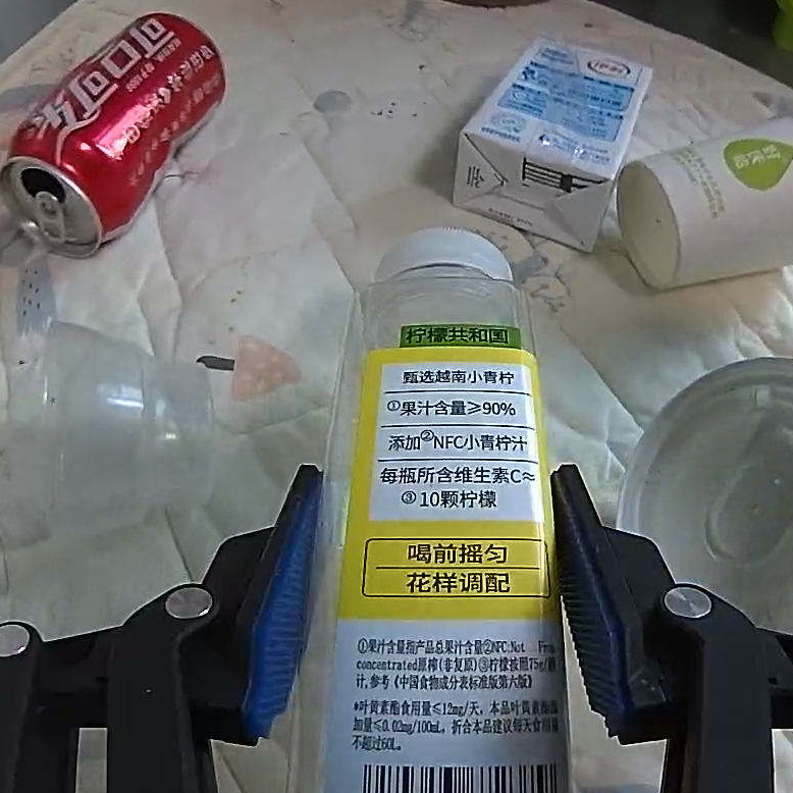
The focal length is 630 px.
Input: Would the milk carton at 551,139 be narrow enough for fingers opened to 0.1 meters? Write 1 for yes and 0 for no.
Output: 1
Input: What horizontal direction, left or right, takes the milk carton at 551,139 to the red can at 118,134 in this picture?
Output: Left.
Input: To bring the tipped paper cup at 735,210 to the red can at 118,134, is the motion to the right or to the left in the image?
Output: Left.
